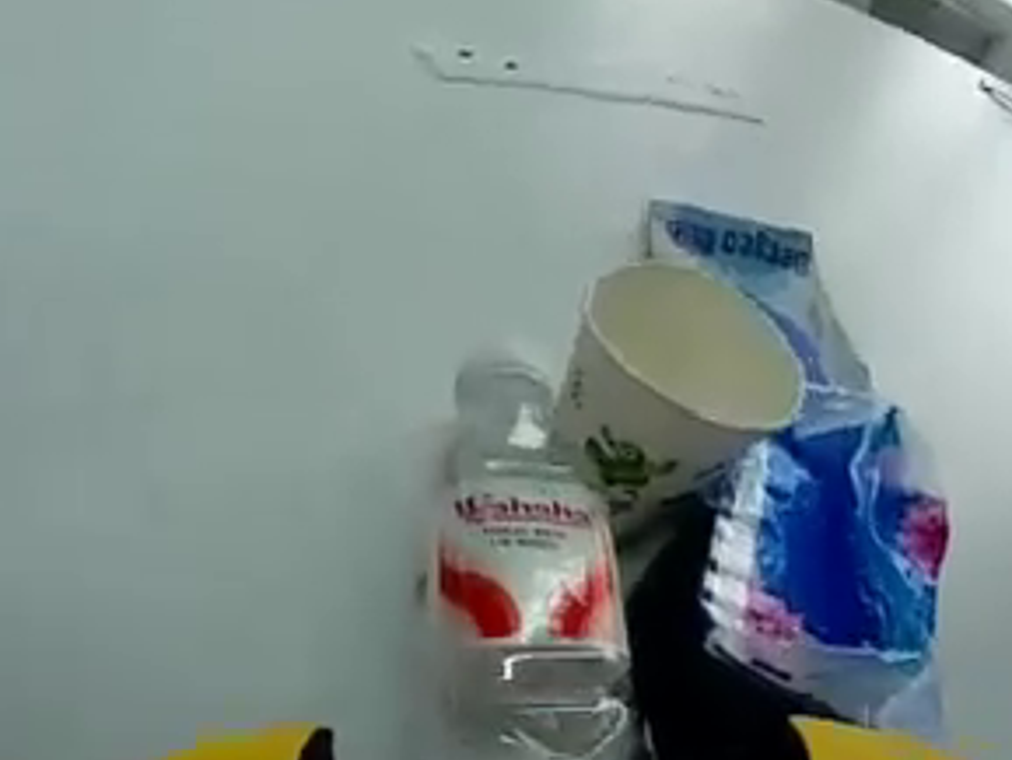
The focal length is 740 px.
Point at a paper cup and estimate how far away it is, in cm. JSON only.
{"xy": [691, 415], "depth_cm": 19.9}
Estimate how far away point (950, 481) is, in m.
0.35
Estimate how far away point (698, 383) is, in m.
0.23
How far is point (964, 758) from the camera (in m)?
0.25
